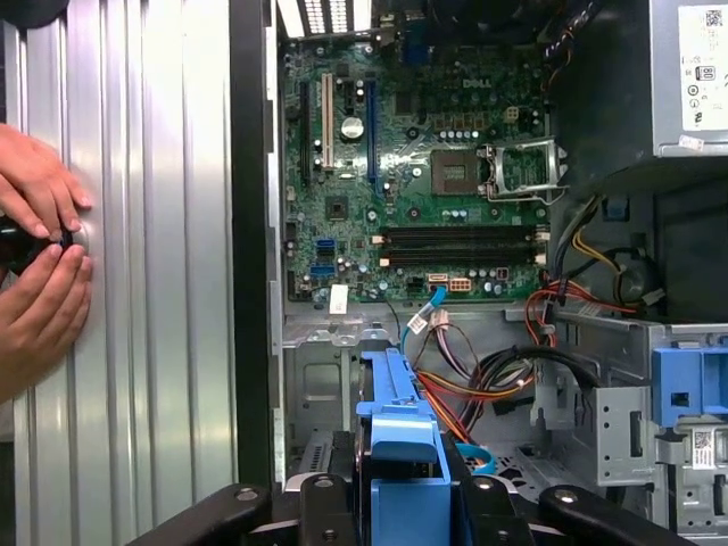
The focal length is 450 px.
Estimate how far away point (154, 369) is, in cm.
43.7
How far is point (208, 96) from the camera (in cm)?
43.8
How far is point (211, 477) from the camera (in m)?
0.438
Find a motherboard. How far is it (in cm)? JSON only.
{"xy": [415, 165], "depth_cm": 42.1}
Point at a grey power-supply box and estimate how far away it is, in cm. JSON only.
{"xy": [640, 93], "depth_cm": 29.0}
